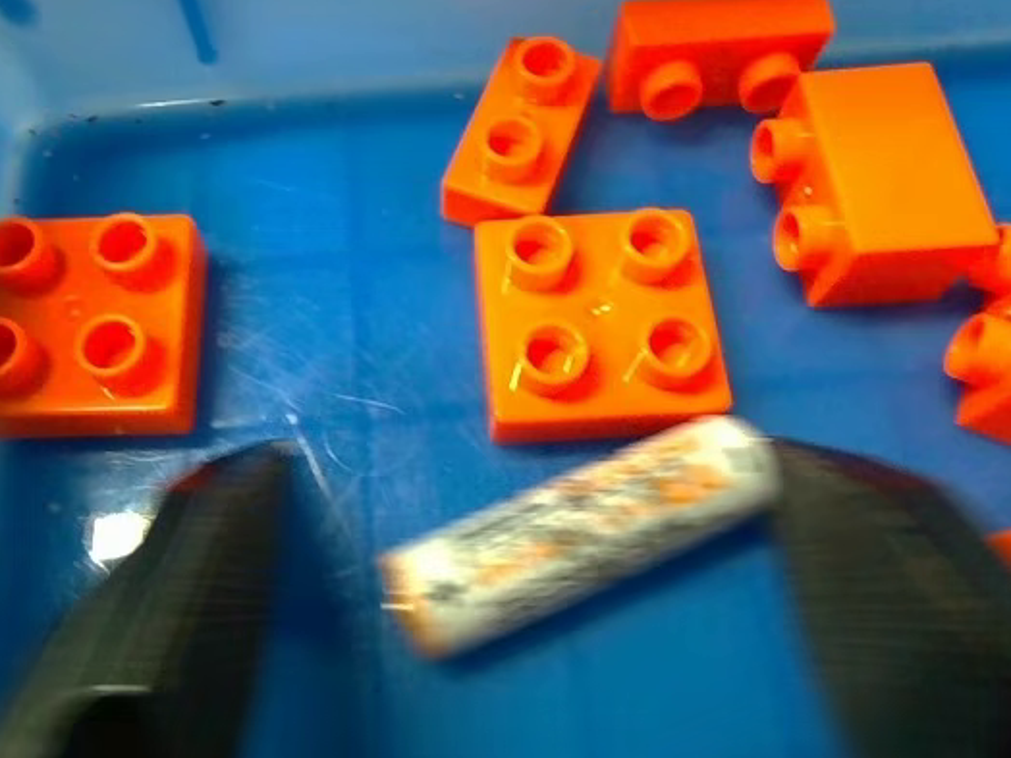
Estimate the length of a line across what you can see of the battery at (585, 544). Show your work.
Actual size ≈ 1.5 cm
Opposite edges: (556, 478), (604, 587)
Size in the image = √((604 - 556)² + (587 - 478)²) = 119 px
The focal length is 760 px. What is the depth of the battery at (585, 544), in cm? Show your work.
Distance = focal length · actual size / size in the image = 760 · 1.5 / 119 = 9.6 cm
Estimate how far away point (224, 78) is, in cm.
13.0
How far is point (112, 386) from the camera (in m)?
0.101
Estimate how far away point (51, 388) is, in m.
0.103
